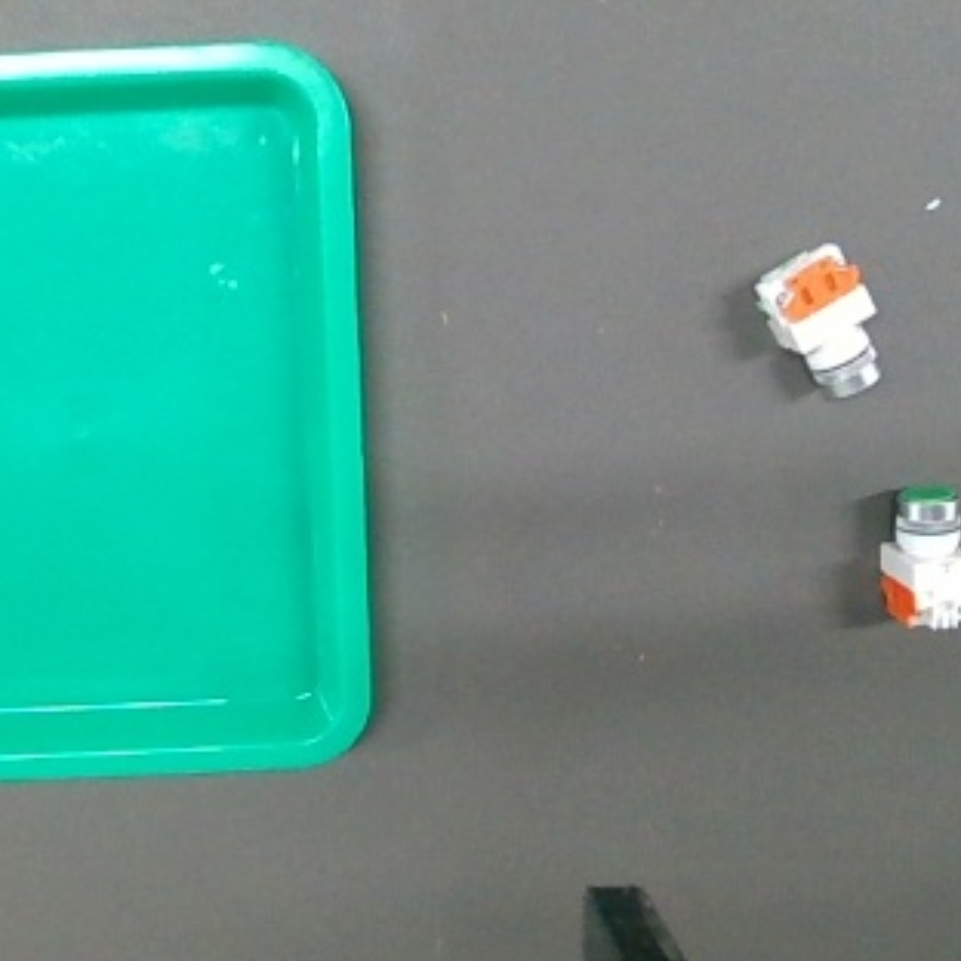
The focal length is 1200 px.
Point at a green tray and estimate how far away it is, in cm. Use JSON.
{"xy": [53, 281], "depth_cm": 54.5}
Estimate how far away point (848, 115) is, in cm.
52.9
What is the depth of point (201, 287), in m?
0.546
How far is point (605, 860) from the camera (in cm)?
62.8
